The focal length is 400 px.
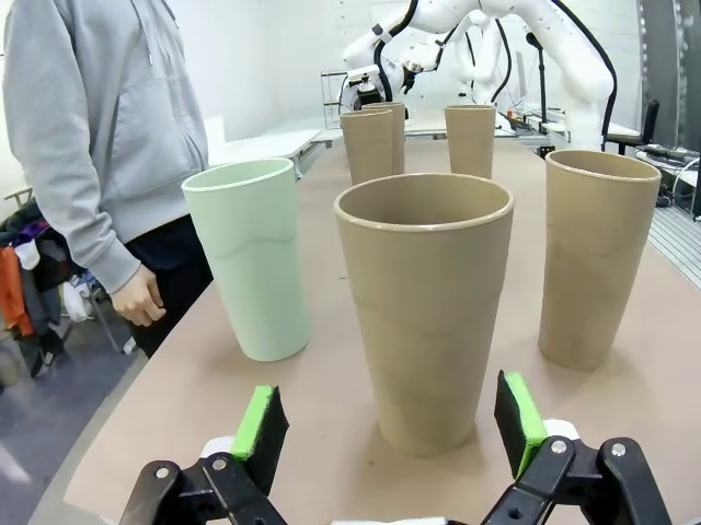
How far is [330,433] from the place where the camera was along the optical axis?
0.841 feet

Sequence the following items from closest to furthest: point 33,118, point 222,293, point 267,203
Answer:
1. point 267,203
2. point 222,293
3. point 33,118

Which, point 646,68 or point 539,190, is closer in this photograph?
point 539,190

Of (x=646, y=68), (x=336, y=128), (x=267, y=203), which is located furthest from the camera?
(x=646, y=68)

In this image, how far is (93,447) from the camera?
0.247m

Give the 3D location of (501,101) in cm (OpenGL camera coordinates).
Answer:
(112.0, 128.0, -266.8)

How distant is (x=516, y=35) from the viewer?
2.938m

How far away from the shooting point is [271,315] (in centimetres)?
31.7

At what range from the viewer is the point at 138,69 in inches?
21.26

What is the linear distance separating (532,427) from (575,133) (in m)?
1.089

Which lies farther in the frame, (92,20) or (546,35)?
(546,35)

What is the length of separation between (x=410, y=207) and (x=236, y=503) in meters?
0.184

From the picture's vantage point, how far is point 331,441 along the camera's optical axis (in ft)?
0.822

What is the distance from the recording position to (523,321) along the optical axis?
34.5 centimetres

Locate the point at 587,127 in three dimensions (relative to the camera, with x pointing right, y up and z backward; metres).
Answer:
(0.639, 0.390, -0.901)

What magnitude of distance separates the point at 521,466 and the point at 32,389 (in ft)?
7.941

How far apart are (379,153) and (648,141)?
238.7cm

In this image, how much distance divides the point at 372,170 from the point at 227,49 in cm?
243.1

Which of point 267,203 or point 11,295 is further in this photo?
point 11,295

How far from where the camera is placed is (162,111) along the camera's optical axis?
59.0 cm

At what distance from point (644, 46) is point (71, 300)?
17.148ft

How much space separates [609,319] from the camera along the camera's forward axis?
0.244m

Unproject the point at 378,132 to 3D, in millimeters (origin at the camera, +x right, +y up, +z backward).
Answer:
(41, 220, -608)
